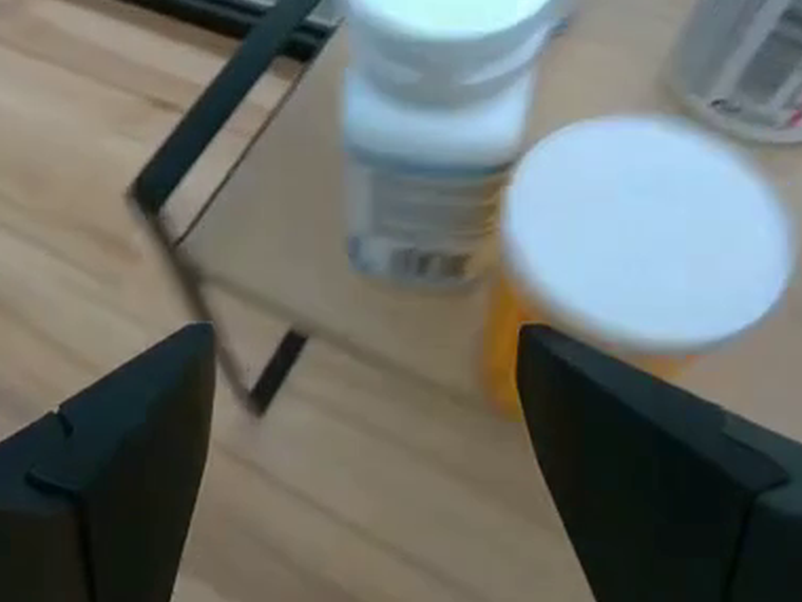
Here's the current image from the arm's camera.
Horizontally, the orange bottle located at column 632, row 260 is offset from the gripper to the right.
